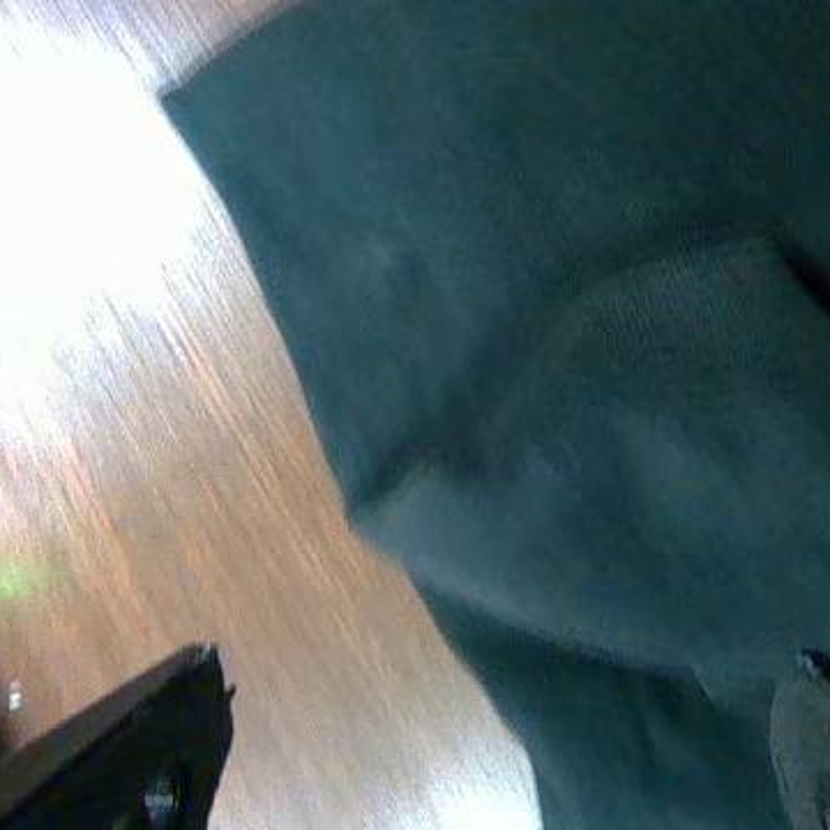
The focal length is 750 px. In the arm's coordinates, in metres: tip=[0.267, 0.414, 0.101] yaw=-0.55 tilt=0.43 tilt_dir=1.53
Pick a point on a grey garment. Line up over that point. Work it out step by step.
Grey garment: pixel (755, 277)
Going straight down, the gripper lands at: (581, 537)
Error right in the picture ≈ 0.039 m
Error up in the picture ≈ 0.063 m
Picture right, in the arm's axes = (cos(yaw), sin(yaw)) = (cos(-0.55), sin(-0.55)) = (0.853, -0.523)
Picture up, in the arm's axes = (-sin(yaw), cos(yaw)) = (0.523, 0.853)
Move = error right * picture right + error up * picture up = 0.039 * (0.853, -0.523) + 0.063 * (0.523, 0.853) = (0.066, 0.033) m
Goal = tip + move = (0.267, 0.414) + (0.066, 0.033) = (0.333, 0.447) m
Length of the move = sqrt(0.066^2 + 0.033^2) = 0.074 m
Lined up already (within 0.02 m)? 0.074 >= 0.02, so no
